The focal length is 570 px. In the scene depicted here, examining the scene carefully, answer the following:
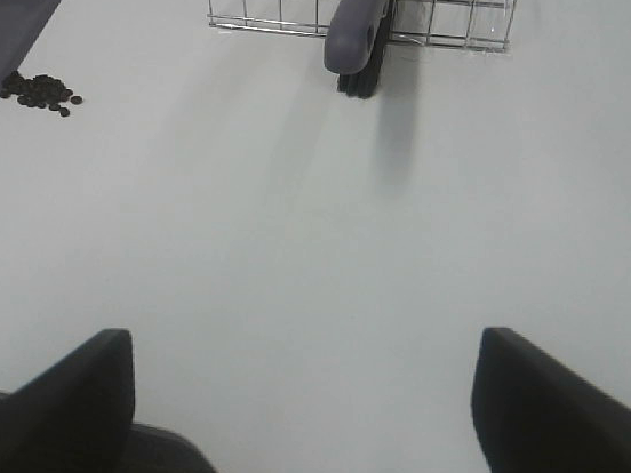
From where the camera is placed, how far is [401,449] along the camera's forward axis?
329mm

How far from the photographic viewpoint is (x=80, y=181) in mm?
452

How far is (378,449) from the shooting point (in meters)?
0.33

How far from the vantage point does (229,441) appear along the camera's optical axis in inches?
13.07

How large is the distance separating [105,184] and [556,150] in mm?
361

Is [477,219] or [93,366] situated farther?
[477,219]

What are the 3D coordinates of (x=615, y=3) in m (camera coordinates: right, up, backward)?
(0.306, 0.237, -0.589)

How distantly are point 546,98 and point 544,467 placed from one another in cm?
47.0

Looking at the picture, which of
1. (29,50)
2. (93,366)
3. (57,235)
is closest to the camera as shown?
(93,366)

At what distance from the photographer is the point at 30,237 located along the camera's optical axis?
0.42m

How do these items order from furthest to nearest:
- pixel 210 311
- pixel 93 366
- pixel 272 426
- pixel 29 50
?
pixel 29 50, pixel 210 311, pixel 272 426, pixel 93 366

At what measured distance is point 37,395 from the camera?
0.09 m

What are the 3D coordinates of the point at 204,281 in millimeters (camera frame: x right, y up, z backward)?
(-77, -31, -395)

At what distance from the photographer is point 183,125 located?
0.49 meters

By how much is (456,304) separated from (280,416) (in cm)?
13.6

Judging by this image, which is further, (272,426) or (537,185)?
(537,185)

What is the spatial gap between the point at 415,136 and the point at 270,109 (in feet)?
0.42

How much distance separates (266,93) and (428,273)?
0.23 m

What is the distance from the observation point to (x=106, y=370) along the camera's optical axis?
103 millimetres

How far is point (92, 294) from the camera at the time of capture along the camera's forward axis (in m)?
0.39

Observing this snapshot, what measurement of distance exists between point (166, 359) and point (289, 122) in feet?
0.75

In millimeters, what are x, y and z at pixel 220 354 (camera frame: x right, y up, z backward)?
(-60, -75, -363)

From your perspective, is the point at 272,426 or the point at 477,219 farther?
the point at 477,219
